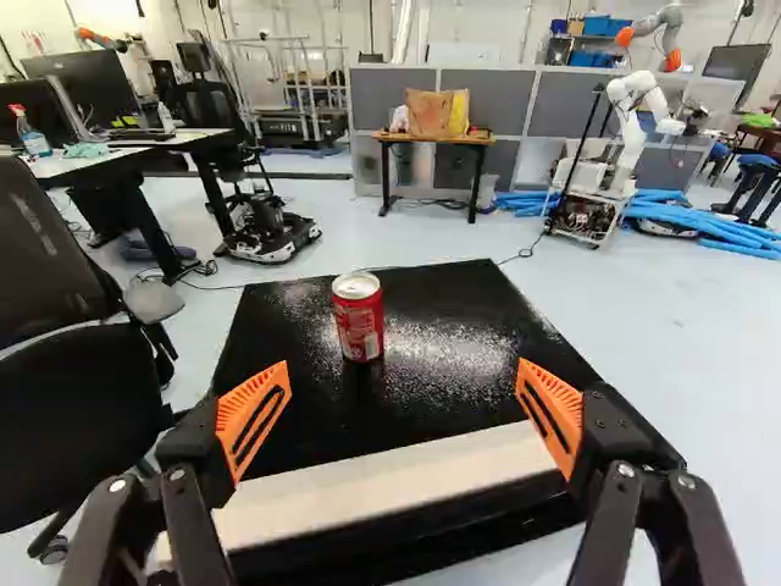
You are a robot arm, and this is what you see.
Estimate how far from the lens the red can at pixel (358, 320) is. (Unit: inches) The camera is 13.0 inches from the red can at pixel (358, 320).
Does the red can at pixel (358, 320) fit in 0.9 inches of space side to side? no
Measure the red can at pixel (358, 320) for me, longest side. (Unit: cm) Best guess, 11.5 centimeters.
